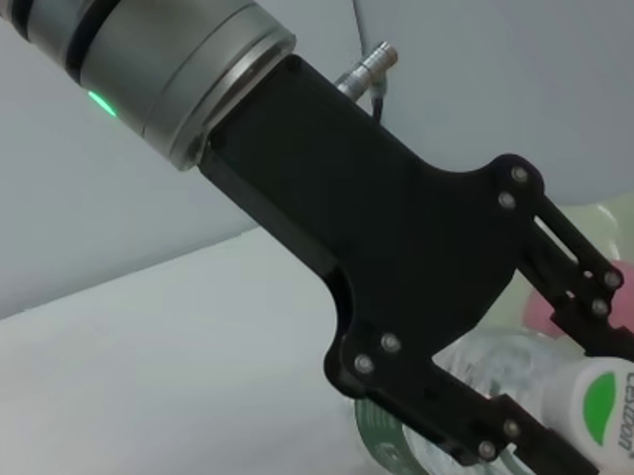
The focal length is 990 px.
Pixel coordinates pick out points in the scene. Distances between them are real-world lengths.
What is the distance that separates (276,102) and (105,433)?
0.33 metres

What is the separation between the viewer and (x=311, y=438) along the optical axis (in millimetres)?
517

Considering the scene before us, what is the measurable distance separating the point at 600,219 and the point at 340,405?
0.633ft

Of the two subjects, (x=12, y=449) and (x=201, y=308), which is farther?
(x=201, y=308)

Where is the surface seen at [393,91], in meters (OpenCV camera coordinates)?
(0.071, -0.136, 0.926)

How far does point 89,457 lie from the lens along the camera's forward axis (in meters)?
0.54

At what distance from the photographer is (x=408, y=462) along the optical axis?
38.2 cm

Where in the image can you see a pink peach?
(628, 303)

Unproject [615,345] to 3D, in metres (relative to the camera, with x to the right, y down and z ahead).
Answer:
(0.096, 0.035, 0.334)

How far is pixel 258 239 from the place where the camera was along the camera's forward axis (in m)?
0.88

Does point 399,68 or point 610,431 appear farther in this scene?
point 399,68

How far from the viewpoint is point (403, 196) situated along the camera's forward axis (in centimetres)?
29.5

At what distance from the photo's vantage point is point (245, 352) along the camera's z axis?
0.64 metres

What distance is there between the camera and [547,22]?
710 millimetres

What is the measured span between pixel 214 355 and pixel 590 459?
37.2 centimetres

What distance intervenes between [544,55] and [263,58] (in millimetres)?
478

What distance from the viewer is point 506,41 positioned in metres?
0.76

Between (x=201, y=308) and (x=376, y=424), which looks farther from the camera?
(x=201, y=308)
